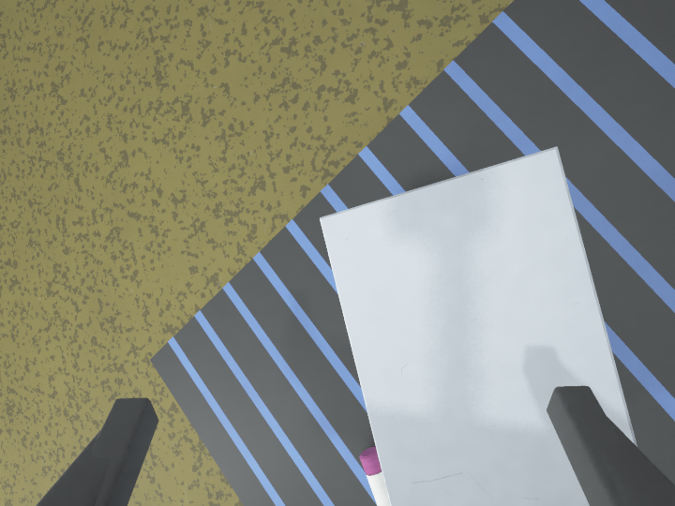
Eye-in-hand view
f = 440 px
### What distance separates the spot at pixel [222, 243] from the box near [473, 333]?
19.4 cm or so.

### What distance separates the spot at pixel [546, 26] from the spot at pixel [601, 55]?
3.0 cm or so.

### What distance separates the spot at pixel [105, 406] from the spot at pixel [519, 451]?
32.0 cm or so.

